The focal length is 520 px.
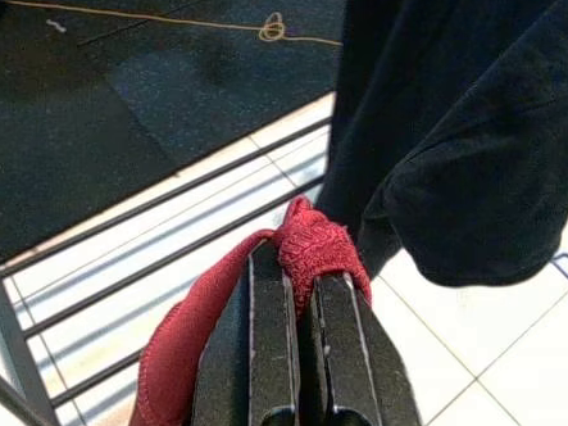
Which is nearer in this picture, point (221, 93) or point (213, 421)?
point (213, 421)

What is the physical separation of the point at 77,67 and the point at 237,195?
48.5 cm

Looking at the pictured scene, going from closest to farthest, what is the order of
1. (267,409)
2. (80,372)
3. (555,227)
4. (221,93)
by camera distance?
(267,409) < (555,227) < (80,372) < (221,93)

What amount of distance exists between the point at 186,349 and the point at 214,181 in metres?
0.947

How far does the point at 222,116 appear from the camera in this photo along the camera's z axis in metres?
1.110

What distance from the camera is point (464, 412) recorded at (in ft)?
2.970

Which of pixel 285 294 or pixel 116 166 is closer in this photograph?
pixel 285 294

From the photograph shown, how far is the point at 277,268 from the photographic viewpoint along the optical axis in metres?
0.089

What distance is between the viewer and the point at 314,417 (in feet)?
0.240

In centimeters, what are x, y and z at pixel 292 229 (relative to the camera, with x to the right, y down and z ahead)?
(0.1, 0.3, 9.5)

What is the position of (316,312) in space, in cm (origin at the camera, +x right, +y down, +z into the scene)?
(0.5, 1.5, 8.1)

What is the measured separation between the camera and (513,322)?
1.005 metres

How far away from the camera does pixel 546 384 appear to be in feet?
3.129

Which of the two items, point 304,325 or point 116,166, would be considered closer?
point 304,325

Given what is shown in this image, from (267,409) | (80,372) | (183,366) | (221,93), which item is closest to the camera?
(267,409)

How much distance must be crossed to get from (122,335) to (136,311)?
4.7cm

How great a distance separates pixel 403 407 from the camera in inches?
2.83

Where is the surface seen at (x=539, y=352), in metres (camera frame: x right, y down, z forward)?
(0.461, 0.252, 0.983)

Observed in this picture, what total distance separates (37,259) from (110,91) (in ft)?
1.567

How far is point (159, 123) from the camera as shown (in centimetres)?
107.7

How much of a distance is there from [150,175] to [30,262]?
0.311m

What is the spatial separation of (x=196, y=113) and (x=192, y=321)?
40.96 inches

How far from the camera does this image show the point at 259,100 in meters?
1.148
